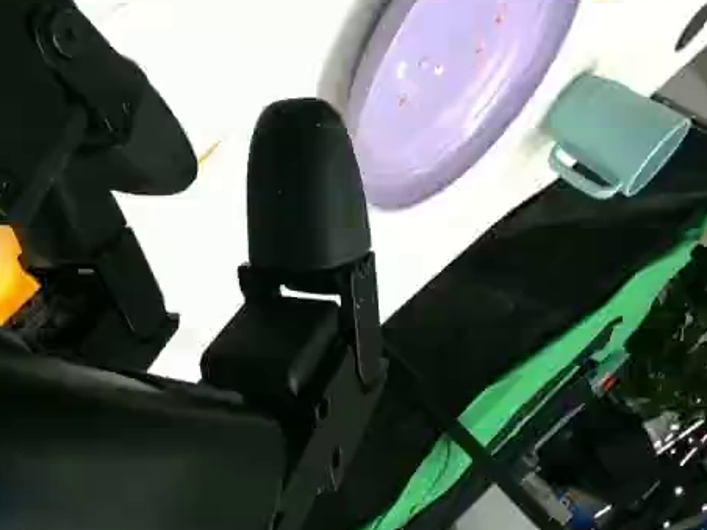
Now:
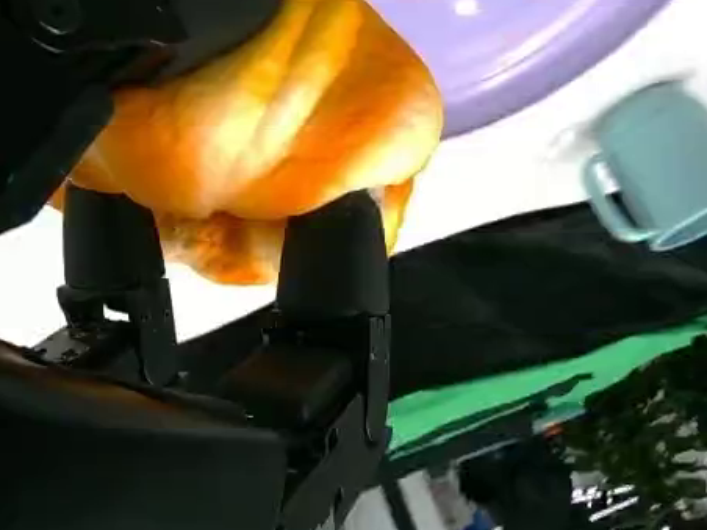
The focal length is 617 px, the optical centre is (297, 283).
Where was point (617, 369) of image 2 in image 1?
[640, 306]
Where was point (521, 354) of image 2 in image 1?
[557, 321]
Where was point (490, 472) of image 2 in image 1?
[567, 454]
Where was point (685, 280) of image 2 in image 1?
[661, 207]
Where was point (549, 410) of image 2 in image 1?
[599, 365]
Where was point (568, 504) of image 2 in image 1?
[654, 458]
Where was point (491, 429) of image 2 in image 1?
[556, 402]
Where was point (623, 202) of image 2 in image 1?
[588, 169]
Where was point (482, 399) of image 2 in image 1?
[539, 377]
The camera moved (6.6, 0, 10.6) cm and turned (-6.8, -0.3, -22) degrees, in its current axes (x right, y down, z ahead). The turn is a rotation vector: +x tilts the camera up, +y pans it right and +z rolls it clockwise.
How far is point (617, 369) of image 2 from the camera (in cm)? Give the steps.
Same point in image 1: (640, 306)
Lens distortion: small
Corrected for the turn = (640, 306) rotated by (6.8, 0.3, 22) degrees = (621, 361)
Disparity in y = 361 - 369 = -8 px, too small to triangulate
Estimated depth ≈ 103.9 cm
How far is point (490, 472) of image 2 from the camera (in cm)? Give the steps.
Same point in image 1: (567, 454)
Lens distortion: small
Corrected for the turn = (567, 454) rotated by (6.8, 0.3, 22) degrees = (494, 465)
Disparity in y = 465 - 472 = -7 px, too small to triangulate
Estimated depth ≈ 309.2 cm
